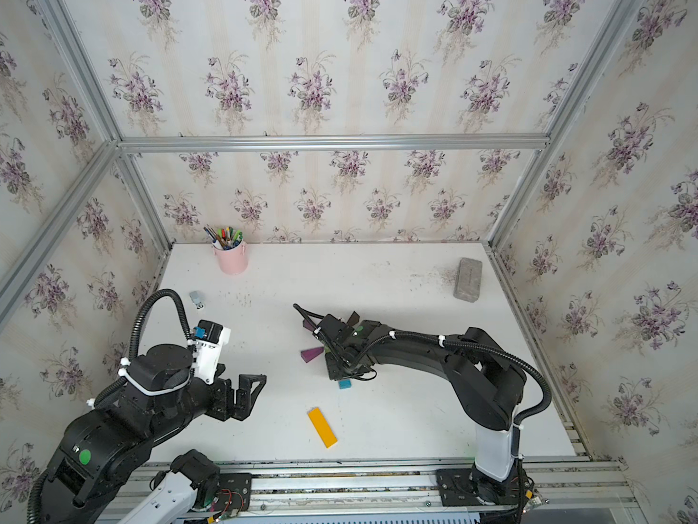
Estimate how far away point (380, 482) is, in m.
0.761
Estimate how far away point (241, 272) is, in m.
1.135
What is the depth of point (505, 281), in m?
1.178
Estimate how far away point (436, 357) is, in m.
0.530
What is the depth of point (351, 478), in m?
0.770
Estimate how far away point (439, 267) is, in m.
1.159
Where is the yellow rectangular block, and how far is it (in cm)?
(326, 436), 82.0 cm
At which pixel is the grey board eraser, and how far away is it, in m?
(468, 274), 1.104 m
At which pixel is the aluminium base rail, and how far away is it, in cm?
(380, 503), 73.4 cm
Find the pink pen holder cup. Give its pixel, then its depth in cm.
(231, 265), 112.9 cm
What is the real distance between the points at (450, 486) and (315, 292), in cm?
60.6
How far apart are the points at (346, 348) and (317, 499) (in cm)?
34.2
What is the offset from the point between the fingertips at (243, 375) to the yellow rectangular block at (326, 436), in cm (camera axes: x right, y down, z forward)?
15.3, 19.9, 19.2
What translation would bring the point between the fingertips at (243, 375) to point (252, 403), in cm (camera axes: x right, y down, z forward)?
3.0, 2.6, -6.7
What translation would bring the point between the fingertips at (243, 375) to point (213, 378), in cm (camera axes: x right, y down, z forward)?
-2.2, -2.3, -10.3
